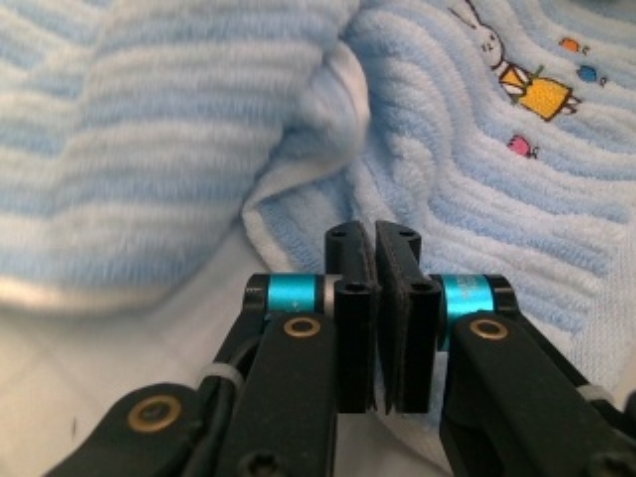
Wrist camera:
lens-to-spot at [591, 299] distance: 12.0 centimetres
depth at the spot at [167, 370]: 10.5 centimetres
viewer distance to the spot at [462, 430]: 7.2 centimetres
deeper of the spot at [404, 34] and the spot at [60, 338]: the spot at [404, 34]
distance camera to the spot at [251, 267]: 11.9 centimetres
